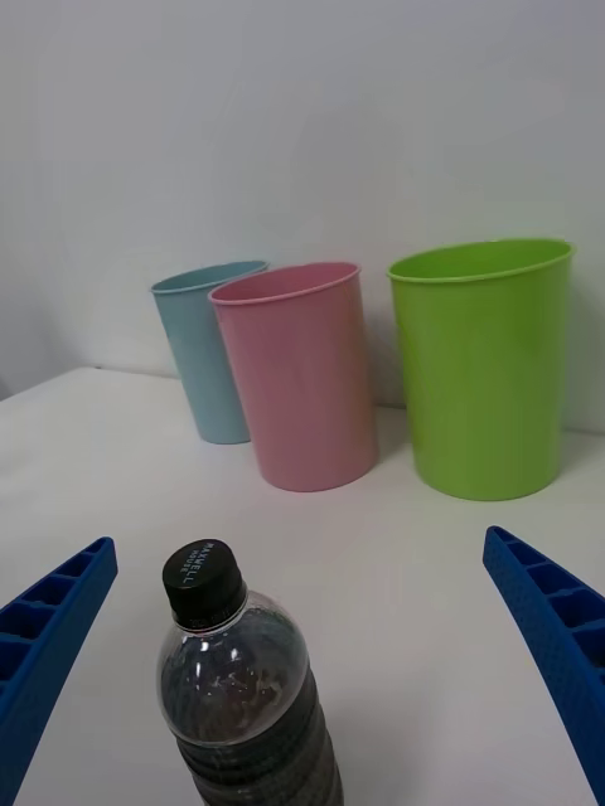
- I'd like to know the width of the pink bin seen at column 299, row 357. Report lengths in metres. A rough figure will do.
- Around 0.14 metres across.
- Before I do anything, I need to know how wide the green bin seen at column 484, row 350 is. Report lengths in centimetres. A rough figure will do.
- It measures about 14 centimetres.
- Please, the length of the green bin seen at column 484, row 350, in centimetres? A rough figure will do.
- It comes to about 27 centimetres.
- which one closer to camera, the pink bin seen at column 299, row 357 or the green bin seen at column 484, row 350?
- The green bin, I think.
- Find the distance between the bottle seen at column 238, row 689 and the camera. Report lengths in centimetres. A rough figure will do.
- That's 20 centimetres.
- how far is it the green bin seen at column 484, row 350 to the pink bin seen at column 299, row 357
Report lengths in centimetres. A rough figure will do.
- Straight line: 17 centimetres.
